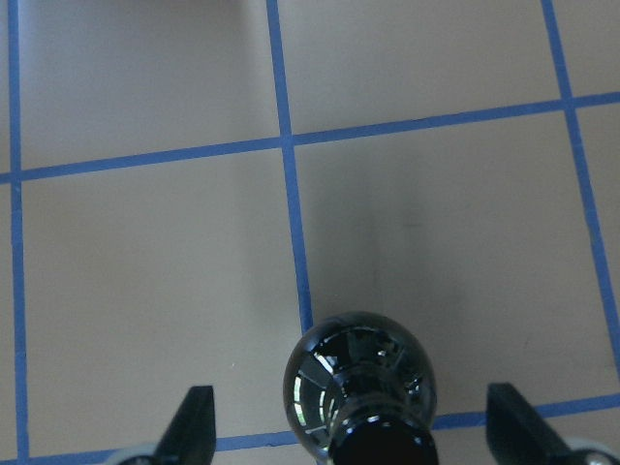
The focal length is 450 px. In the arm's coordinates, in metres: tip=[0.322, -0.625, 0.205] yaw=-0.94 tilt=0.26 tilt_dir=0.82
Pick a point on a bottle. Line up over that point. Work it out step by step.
Bottle: pixel (360, 399)
Going straight down, the gripper lands at: (345, 374)
Error right in the image ≈ 0.005 m
Error up in the image ≈ -0.004 m
Image right, in the arm's axes = (cos(yaw), sin(yaw)) = (cos(-0.94), sin(-0.94)) = (0.590, -0.808)
Image up, in the arm's axes = (-sin(yaw), cos(yaw)) = (0.808, 0.590)
Move = error right × image right + error up × image up = 0.005 × (0.590, -0.808) + (-0.004) × (0.808, 0.590) = (0.000, -0.006) m
Goal = tip + move = (0.322, -0.625) + (0.000, -0.006) = (0.322, -0.631) m
Distance to move = √(0.000² + (-0.006)²) = 0.006 m
Lined up before the move (within 0.02 m)? 0.006 < 0.02, so yes
